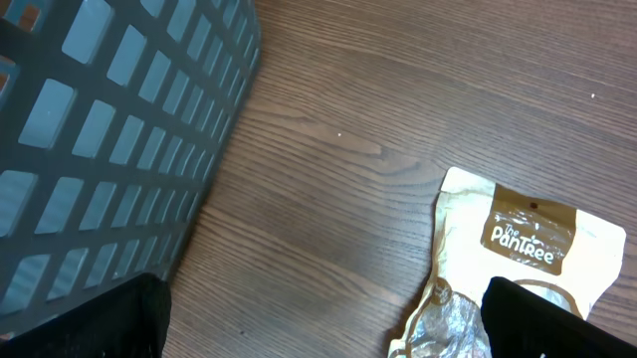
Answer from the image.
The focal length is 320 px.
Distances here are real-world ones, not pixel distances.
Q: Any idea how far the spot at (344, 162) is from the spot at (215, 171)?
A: 4.9 in
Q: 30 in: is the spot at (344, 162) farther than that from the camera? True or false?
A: False
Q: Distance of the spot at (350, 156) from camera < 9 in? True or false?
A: False
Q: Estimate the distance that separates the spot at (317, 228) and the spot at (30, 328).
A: 8.4 in
